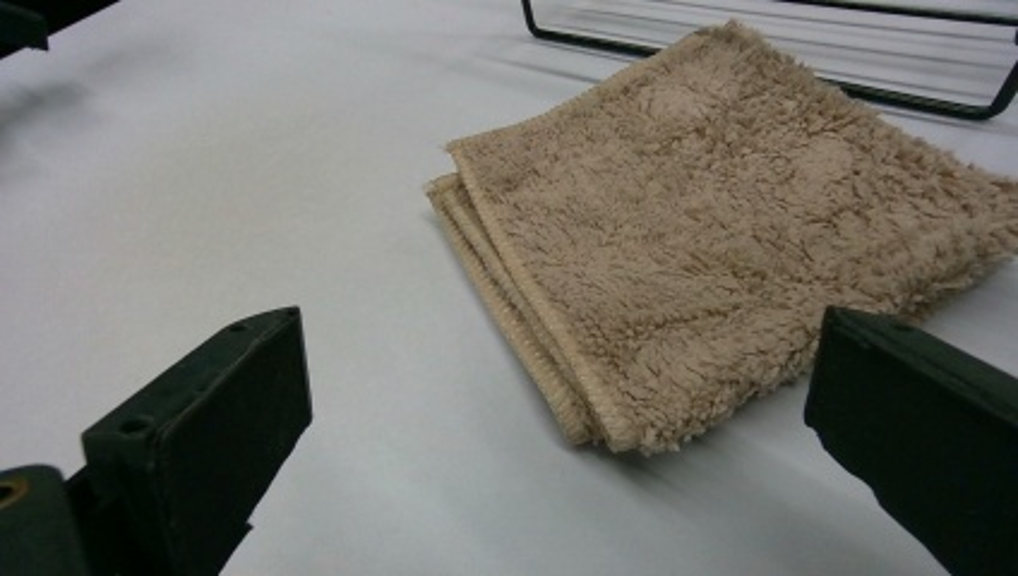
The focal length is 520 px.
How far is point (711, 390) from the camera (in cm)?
12.3
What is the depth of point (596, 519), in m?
0.121
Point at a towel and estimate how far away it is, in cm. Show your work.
Pixel: (733, 226)
Edges: (501, 329), (885, 122)
Apparent span = √((885 - 501)² + (329 - 122)²) = 436 px
True span ≈ 13.3 cm
Depth = focal length × true span / apparent span = 520 × 13.3 / 436 = 15.9 cm
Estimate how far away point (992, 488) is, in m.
0.061
